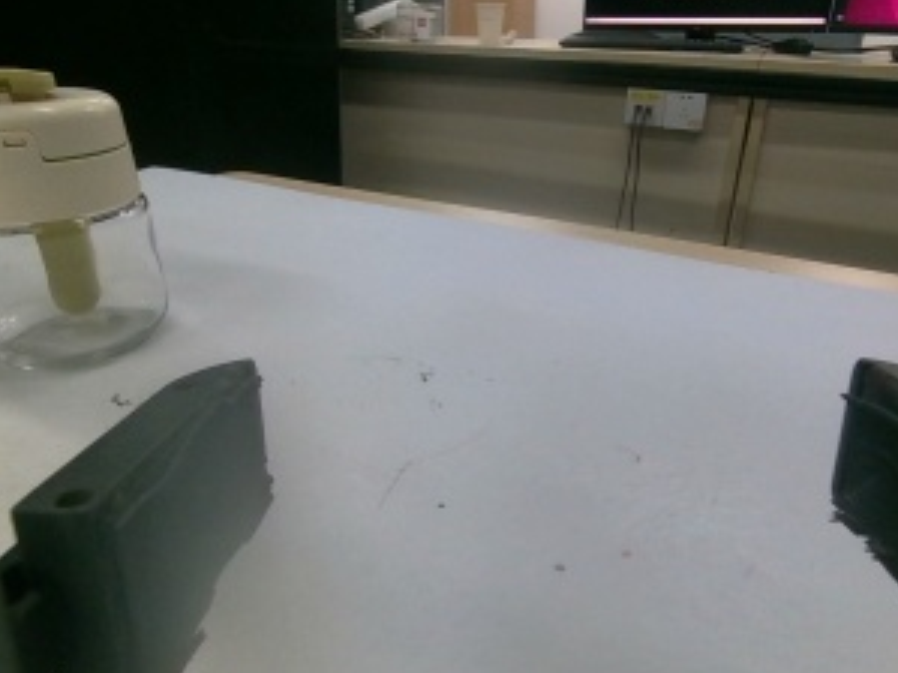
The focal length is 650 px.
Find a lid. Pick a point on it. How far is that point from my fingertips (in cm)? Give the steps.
Where the fingertips would meet: at (539, 395), depth: about 11.2 cm
Lid: at (19, 142), depth: about 25.4 cm
Ahead = object depth - fingertip depth = 25.4 - 11.2 = 14.2 cm
Right of the fingertips: about -19.3 cm
Down from the fingertips: about -8.9 cm
Straight-line distance = sqrt(ahead^2 + right^2 + down^2) = sqrt(14.2^2 + (-19.3)^2 + (-8.9)^2) = 25.6 cm
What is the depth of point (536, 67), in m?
1.479
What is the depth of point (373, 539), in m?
0.208
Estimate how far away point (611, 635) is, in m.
0.176
